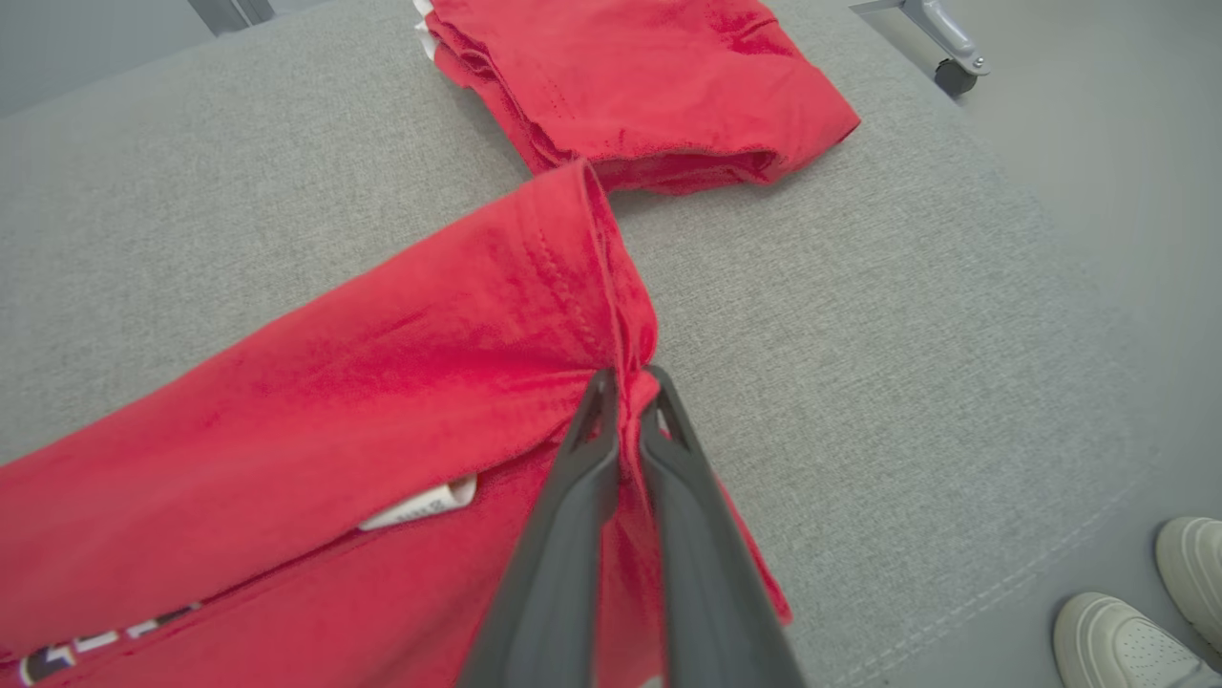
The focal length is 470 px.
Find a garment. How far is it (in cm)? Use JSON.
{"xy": [668, 89], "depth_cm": 19.8}
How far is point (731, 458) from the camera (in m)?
0.173
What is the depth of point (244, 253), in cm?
20.8
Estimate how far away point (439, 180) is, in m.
0.225
